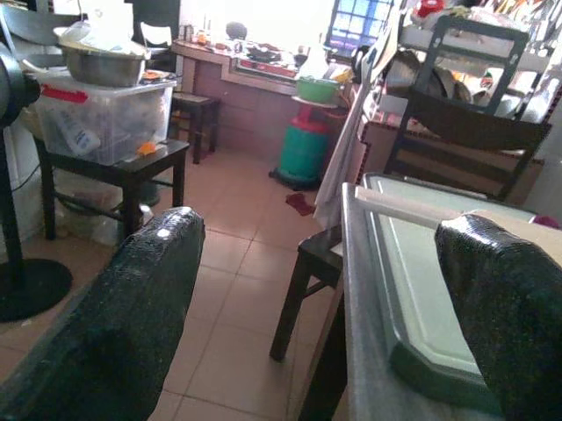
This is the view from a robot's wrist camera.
[request] Does the surface at x=283, y=392 lie farther from the camera than the surface at x=356, y=146?
[reply] No
[request] Tell me the distance between the surface at x=359, y=140 and the surface at x=21, y=84. No need to be exact.
[reply] 3 feet
[request] Distance from camera: which is greater, the surface at x=449, y=362 or the surface at x=162, y=130?
[reply] The surface at x=162, y=130
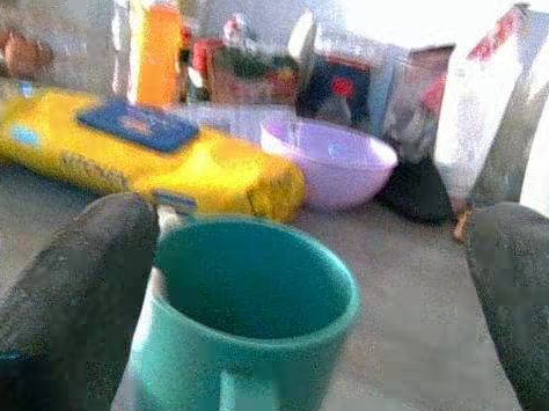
[request] Does the surface at x=22, y=210 lie farther from the camera than the surface at x=159, y=102?
[reply] No
[request] Tell me the distance between the surface at x=547, y=203 and the surface at x=534, y=229. No need to be exact.
[reply] 1 foot
[request] Distance from camera: which is greater, the surface at x=534, y=229 or the surface at x=268, y=202?
[reply] The surface at x=268, y=202
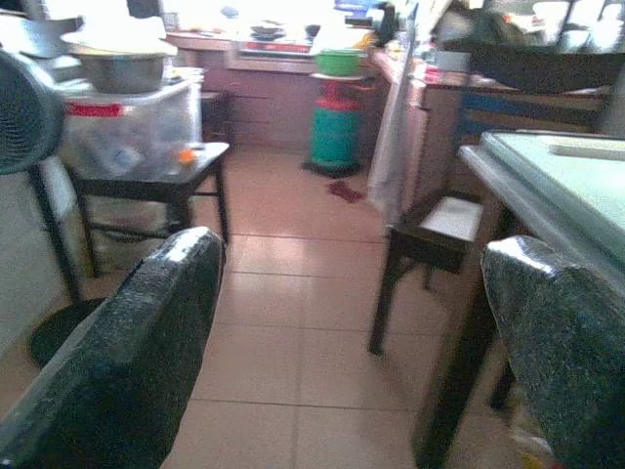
[request] Does the surface at x=532, y=188 lie farther from the camera than the surface at x=492, y=299?
[reply] Yes
[request] Tell me the distance between the surface at x=532, y=188 and the surface at x=83, y=108. No need to be exact.
[reply] 3 feet
[request] Distance from camera: which is greater, the surface at x=546, y=229 or the surface at x=172, y=281?
[reply] The surface at x=546, y=229
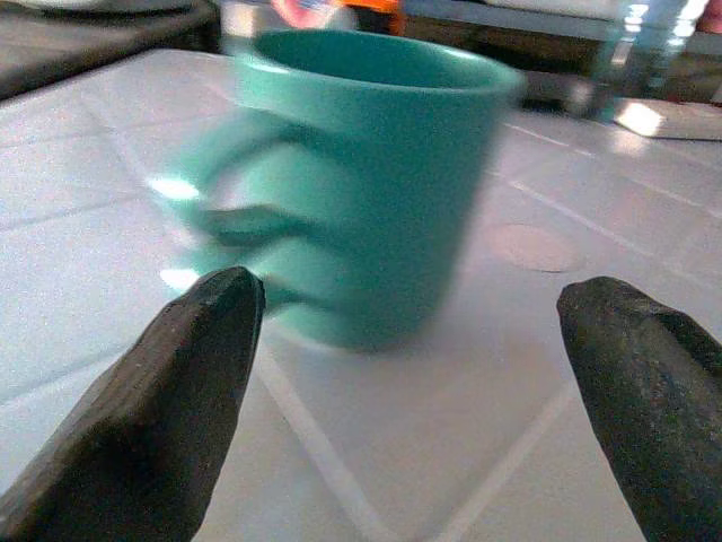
[request] Does the surface at x=26, y=253 lie farther from the camera than the surface at x=322, y=459?
[reply] Yes
[request] Distance from camera: which is greater, the surface at x=552, y=264 or the surface at x=658, y=473?
[reply] The surface at x=552, y=264
